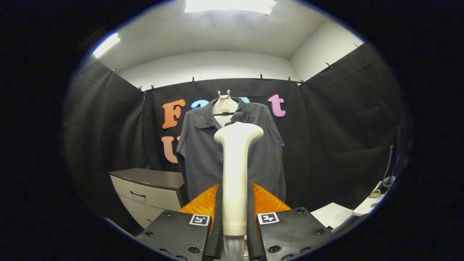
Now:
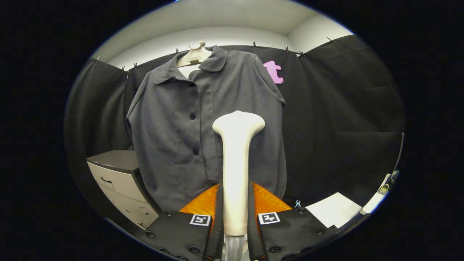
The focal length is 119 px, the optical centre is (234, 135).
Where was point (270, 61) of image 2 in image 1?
[275, 95]
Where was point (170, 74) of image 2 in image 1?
[210, 123]
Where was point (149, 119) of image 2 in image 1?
[195, 154]
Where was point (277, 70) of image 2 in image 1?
[281, 103]
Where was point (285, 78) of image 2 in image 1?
[287, 110]
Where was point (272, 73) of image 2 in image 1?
[276, 106]
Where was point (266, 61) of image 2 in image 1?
[271, 94]
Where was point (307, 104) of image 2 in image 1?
[305, 132]
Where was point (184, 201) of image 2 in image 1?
hidden
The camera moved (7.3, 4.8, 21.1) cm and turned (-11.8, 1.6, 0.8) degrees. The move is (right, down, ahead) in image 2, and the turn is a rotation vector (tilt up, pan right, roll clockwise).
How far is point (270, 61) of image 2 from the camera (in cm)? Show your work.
Same point in image 1: (275, 95)
Lens distortion: too large to triangulate
Depth by eye ≈ 91.9 cm
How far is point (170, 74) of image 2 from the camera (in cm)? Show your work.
Same point in image 1: (210, 123)
Lens distortion: too large to triangulate
Depth by eye ≈ 27.6 cm
